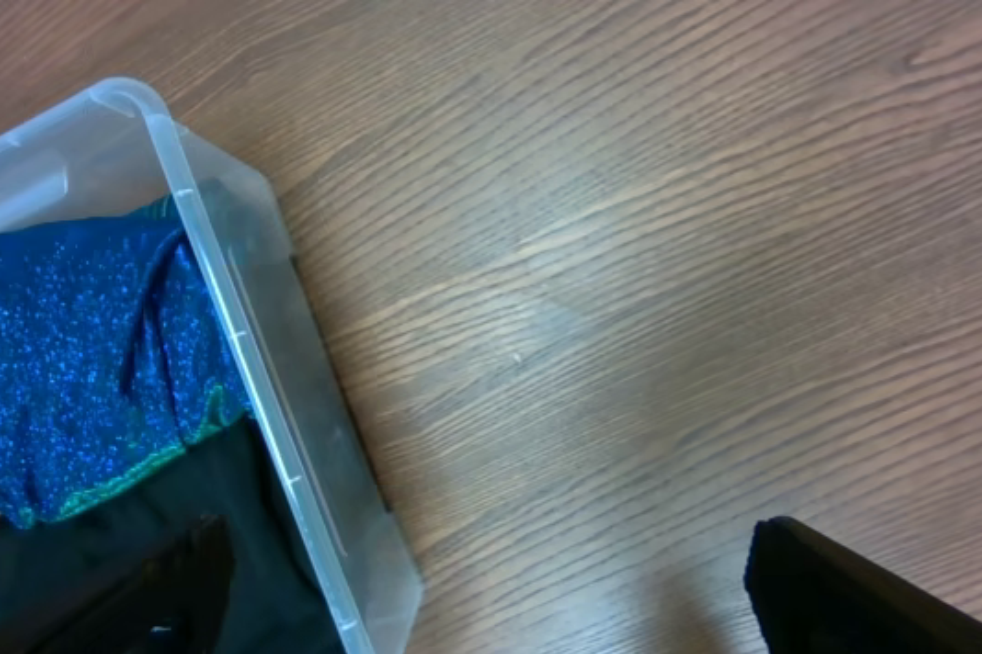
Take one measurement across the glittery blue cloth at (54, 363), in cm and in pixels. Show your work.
Real span: about 17.1 cm
Endpoints: (6, 234), (106, 499)
Apparent span = sqrt((106 - 6)^2 + (499 - 234)^2) = 283 px
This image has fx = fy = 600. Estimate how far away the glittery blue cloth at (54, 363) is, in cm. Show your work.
Depth = focal length * real span / apparent span = 600 * 17.1 / 283 = 36.3 cm
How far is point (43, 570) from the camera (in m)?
0.352
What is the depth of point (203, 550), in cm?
8.7
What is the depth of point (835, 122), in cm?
37.7
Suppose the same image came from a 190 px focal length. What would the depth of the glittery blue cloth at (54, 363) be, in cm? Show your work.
Depth = focal length * real span / apparent span = 190 * 17.1 / 283 = 11.5 cm
